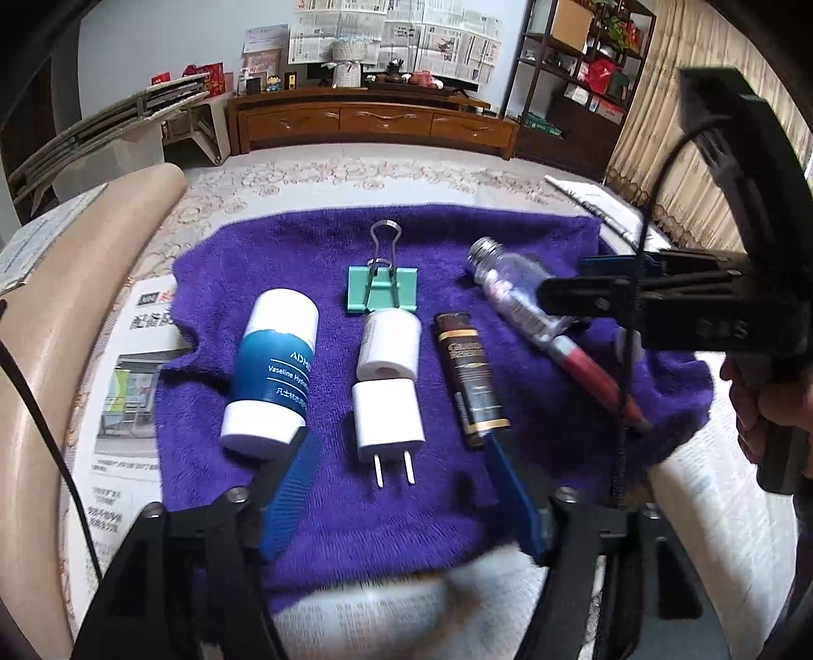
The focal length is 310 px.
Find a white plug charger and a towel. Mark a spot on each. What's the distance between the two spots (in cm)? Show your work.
White plug charger: at (385, 406), depth ≈ 12.2 cm
Towel: at (314, 253), depth ≈ 20.1 cm
Difference in the image plane ≈ 10.4 cm
Depth difference = 20.1 - 12.2 = 7.9 cm
Total distance = sqrt(difference in the image plane^2 + depth difference^2) = sqrt(10.4^2 + 7.9^2) = 13.1 cm
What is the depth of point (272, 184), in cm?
29.4
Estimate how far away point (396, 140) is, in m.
1.592
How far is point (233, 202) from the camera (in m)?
0.266
